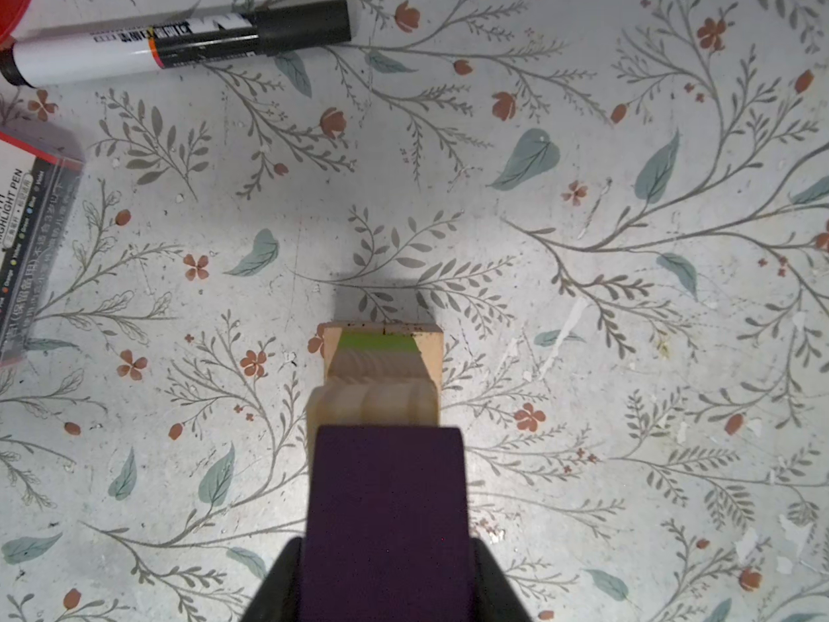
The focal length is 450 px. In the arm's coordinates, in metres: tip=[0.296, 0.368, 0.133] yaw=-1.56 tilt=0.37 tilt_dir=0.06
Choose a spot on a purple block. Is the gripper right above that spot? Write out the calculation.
Purple block: pixel (386, 561)
Spot straight below the gripper: (382, 563)
Gap right in the picture ≈ 0.001 m
Gap up in the picture ≈ 0.012 m
Picture right, in the arm's axes = (cos(yaw), sin(yaw)) = (cos(-1.56), sin(-1.56)) = (0.011, -1.000)
Picture up, in the arm's axes = (-sin(yaw), cos(yaw)) = (1.000, 0.011)
Move = gap right × picture right + gap up × picture up = 0.001 × (0.011, -1.000) + 0.012 × (1.000, 0.011) = (0.012, -0.001) m
Goal = tip + move = (0.296, 0.368) + (0.012, -0.001) = (0.308, 0.367) m
Distance to move = √(0.012² + (-0.001)²) = 0.012 m
Lined up (within 0.02 m)? 0.012 < 0.02, so yes
